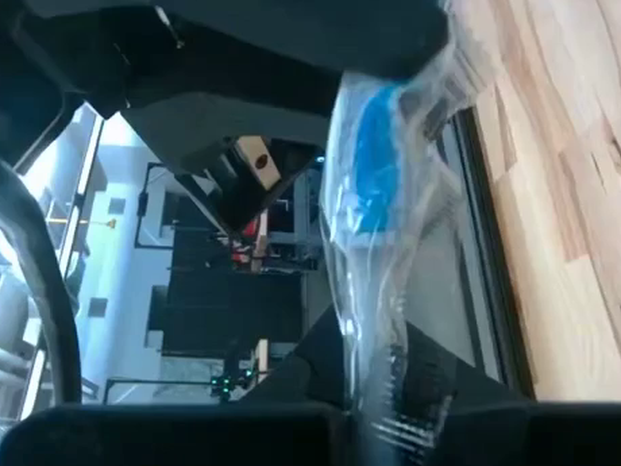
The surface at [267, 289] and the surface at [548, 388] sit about 306.4 cm from each other.
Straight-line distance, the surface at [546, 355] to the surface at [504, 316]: 5.3 cm.
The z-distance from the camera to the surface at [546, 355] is 36.4 cm.
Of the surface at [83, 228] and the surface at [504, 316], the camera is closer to the surface at [504, 316].
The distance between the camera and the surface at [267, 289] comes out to 336.1 cm.
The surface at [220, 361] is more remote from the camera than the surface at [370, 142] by 302.5 cm.
